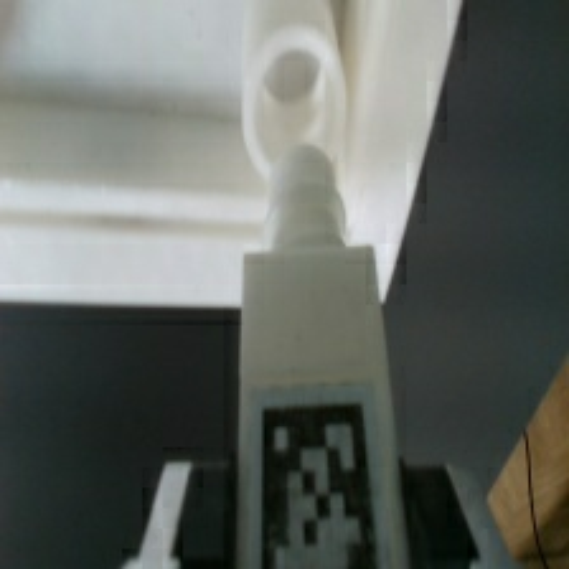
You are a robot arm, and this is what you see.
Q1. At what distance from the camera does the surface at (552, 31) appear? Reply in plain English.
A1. Along the camera's viewing axis, the surface at (552, 31) is 0.152 m out.

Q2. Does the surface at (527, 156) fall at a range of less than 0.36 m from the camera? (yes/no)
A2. yes

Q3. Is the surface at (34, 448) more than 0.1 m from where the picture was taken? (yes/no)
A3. yes

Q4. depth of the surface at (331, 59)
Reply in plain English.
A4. Looking through the camera, the surface at (331, 59) is about 0.119 m away.

